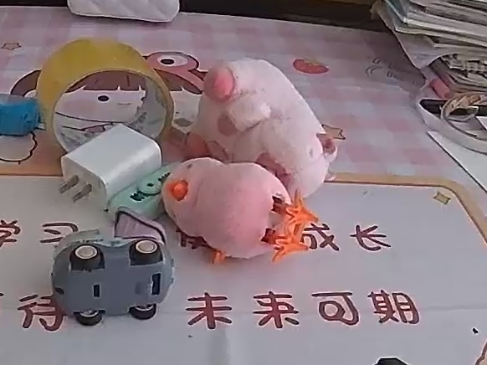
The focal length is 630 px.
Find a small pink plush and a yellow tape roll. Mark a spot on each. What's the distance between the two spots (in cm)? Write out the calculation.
Small pink plush: at (252, 111), depth ~ 39.6 cm
Yellow tape roll: at (80, 59), depth ~ 40.0 cm
Offset across the image ~ 11.7 cm
Depth offset = 40.0 - 39.6 = 0.4 cm
Distance = sqrt(offset across the image**2 + depth offset**2) = sqrt(11.7**2 + 0.4**2) = 11.7 cm
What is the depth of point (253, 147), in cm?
39.7
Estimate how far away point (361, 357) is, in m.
0.31
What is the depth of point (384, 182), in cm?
45.1
